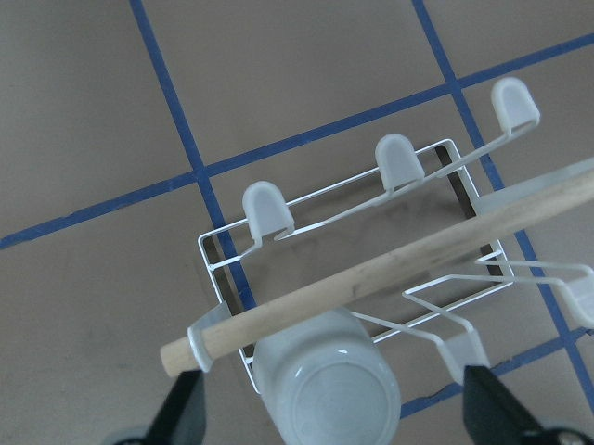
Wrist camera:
To grasp the wooden dowel at (x=390, y=269), the jaws have to slide right.
Relative to the camera, the wooden dowel at (x=390, y=269) sits at a depth of 7.2 inches.
The vertical component of the wooden dowel at (x=390, y=269)'s offset from the gripper axis, in the wrist image, is 1.4 inches up.
